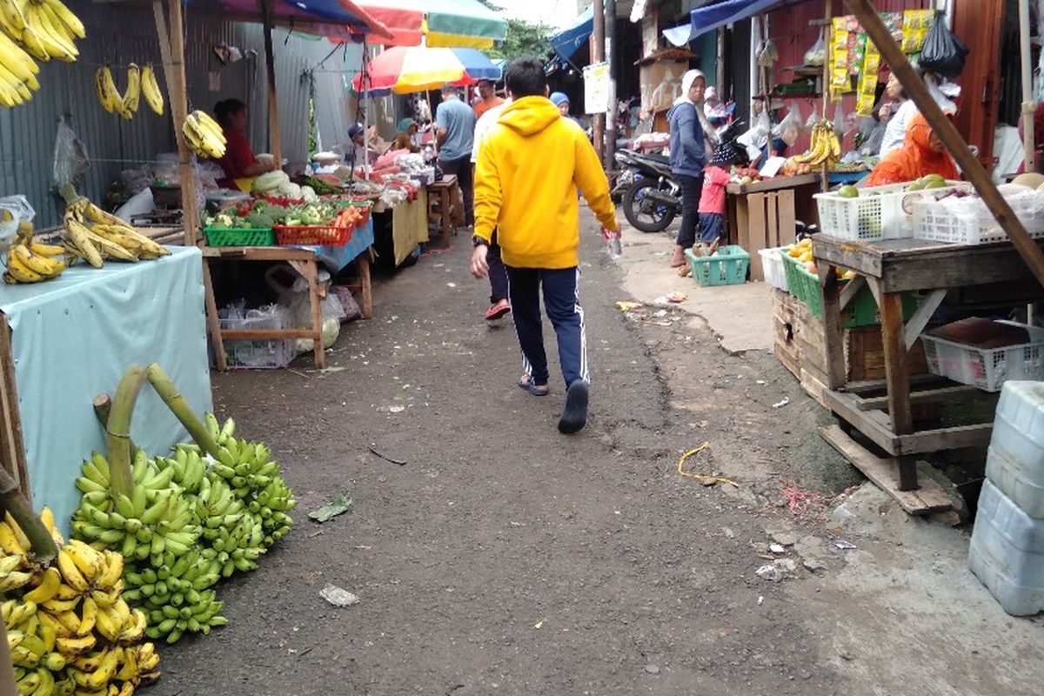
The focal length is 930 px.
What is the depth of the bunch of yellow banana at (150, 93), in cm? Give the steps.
Opposite edges: (143, 65), (161, 115)
Actual span: about 36.4 cm
Span in pixels = sqrt((161 - 143)^2 + (115 - 65)^2) = 53 px
Depth = focal length * actual span / span in pixels = 930 * 36.4 / 53 = 638.7 cm
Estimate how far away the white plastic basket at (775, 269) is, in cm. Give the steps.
Opposite edges: (777, 247), (782, 291)
Actual span: about 29.6 cm
Span in pixels = sqrt((782 - 777)^2 + (291 - 247)^2) = 44 px
Depth = focal length * actual span / span in pixels = 930 * 29.6 / 44 = 625.6 cm
